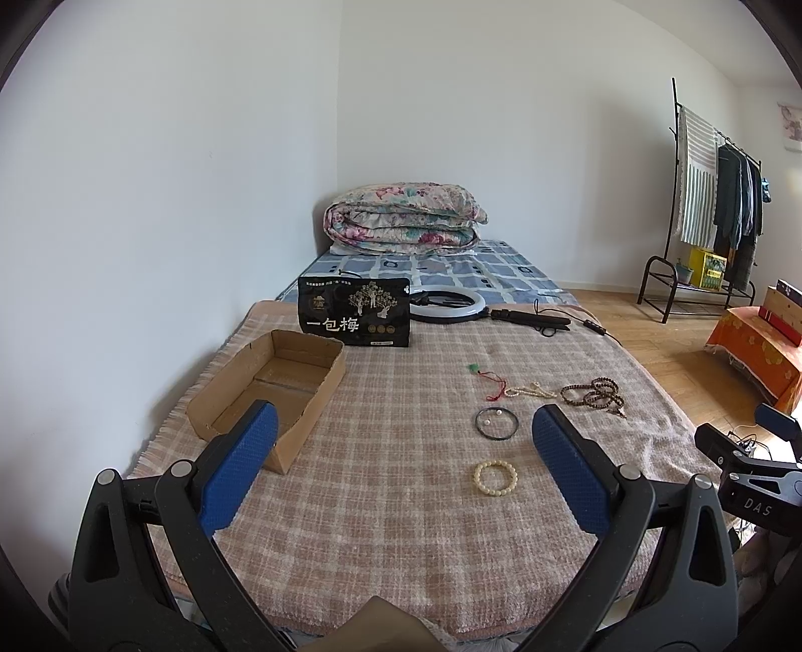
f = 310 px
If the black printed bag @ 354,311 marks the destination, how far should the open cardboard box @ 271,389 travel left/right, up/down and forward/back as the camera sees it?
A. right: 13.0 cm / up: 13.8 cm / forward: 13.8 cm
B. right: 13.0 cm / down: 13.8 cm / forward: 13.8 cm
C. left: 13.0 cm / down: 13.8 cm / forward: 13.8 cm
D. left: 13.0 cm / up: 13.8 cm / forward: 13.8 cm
A
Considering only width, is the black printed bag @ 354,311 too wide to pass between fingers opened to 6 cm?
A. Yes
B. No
A
